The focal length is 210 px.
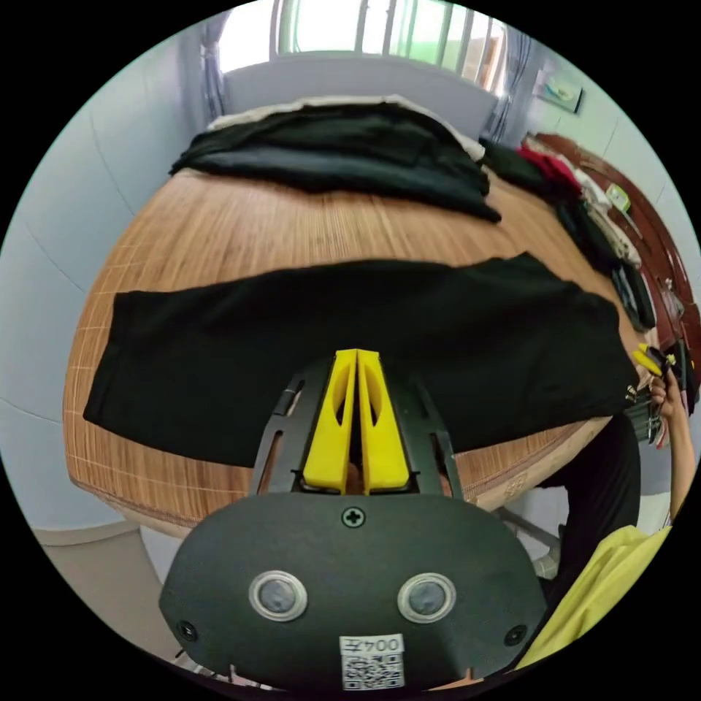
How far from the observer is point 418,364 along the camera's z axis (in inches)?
10.13

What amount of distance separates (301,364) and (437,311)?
0.205m

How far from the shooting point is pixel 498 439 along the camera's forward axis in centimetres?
23.7

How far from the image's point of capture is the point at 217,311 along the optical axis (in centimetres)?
25.9

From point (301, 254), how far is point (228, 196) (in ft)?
1.277

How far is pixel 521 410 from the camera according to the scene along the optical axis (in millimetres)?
245

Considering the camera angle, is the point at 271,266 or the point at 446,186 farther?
the point at 446,186

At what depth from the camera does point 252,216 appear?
1.253ft

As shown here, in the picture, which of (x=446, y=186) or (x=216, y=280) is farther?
(x=446, y=186)

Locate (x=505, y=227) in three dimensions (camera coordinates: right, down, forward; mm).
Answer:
(482, -407, 461)

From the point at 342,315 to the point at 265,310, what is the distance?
10.6 centimetres

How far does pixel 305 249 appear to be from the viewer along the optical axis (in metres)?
0.347

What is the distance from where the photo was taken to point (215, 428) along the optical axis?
0.707 feet

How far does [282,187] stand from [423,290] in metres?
0.502

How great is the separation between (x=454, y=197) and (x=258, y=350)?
1.933ft

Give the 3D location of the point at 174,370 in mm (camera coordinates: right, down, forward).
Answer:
(-255, 19, 231)

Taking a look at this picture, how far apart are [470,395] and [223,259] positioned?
48.0 cm

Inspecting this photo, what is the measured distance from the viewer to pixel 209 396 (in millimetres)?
225

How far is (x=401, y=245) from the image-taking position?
0.368 meters

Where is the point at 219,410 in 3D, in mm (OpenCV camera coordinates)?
(-166, 66, 222)

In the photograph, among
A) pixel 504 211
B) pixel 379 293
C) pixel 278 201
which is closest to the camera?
pixel 379 293

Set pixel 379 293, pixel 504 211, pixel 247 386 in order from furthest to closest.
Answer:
pixel 504 211 → pixel 379 293 → pixel 247 386

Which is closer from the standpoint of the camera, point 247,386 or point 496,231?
point 247,386
